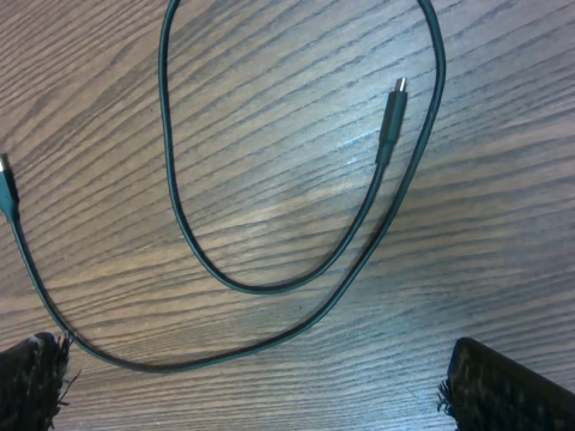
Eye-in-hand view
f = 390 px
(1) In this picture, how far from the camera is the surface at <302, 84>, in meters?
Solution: 0.203 meters
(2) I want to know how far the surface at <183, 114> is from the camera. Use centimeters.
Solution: 22.3 centimeters
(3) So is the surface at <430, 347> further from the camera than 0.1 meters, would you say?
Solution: yes
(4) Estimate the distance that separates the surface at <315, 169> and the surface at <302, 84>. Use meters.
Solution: 0.045 meters
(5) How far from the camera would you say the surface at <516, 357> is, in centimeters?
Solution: 19.5 centimeters
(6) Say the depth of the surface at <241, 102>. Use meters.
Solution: 0.213 meters
